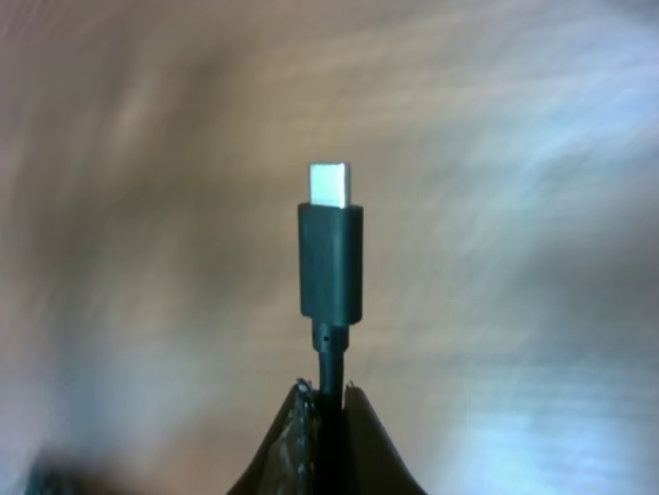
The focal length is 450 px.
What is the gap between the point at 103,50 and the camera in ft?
1.19

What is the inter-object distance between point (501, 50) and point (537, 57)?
0.02 metres

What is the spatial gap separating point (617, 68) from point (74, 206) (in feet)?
1.44

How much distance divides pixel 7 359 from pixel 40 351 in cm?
10.2

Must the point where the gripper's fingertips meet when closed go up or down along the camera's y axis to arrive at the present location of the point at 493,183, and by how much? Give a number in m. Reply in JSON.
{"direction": "up", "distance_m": 0.066}

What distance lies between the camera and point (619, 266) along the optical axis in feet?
0.63

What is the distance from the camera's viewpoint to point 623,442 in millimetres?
203

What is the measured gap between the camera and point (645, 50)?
0.17 meters

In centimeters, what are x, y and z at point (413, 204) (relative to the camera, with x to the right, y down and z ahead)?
(4.6, -2.3, 24.0)

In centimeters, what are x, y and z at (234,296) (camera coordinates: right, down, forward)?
(-7.0, 3.6, 32.8)

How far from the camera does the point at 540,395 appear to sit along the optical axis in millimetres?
221

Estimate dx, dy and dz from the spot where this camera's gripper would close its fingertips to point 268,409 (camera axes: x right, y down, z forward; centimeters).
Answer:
(-4.6, 8.4, 23.4)

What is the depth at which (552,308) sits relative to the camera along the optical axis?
21.0 cm

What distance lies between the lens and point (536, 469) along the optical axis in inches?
8.97

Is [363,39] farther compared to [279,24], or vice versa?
[279,24]

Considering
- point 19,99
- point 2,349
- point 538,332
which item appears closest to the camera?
point 538,332

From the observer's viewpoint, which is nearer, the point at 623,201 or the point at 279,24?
the point at 623,201

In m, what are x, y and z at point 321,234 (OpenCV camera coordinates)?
(-0.001, -0.003, 0.088)

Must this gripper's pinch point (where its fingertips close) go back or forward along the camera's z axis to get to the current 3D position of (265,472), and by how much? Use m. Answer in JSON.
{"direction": "back", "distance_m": 0.033}

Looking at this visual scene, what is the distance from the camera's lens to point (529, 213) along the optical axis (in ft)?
0.69

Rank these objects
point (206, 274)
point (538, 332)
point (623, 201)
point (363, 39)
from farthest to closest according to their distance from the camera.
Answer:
point (206, 274) > point (363, 39) > point (538, 332) > point (623, 201)

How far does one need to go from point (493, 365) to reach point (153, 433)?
33.5 centimetres

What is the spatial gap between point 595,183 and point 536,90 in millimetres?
49

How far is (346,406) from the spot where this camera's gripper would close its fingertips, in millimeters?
14

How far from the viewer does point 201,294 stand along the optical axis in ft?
1.14

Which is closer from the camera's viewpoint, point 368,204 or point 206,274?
point 368,204

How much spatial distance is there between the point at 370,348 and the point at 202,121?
19.4 cm
